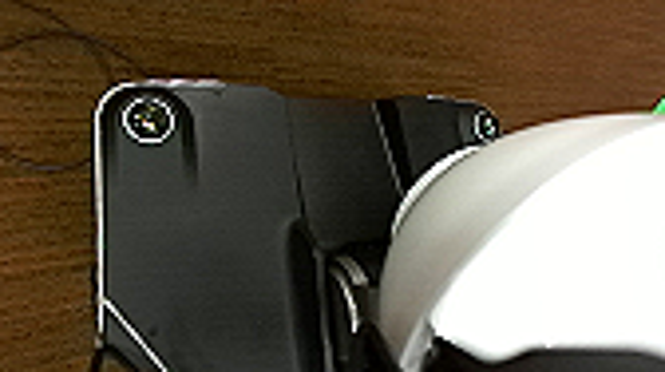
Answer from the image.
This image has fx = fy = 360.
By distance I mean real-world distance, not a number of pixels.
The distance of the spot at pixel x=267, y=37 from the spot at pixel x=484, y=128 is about 508 mm.
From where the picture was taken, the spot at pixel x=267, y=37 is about 811 mm away.
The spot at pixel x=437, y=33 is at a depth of 978 mm.
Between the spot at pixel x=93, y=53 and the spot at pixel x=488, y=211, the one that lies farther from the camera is the spot at pixel x=93, y=53.
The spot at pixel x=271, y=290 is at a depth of 423 mm.
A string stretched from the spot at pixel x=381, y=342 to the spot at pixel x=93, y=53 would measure 766 mm.
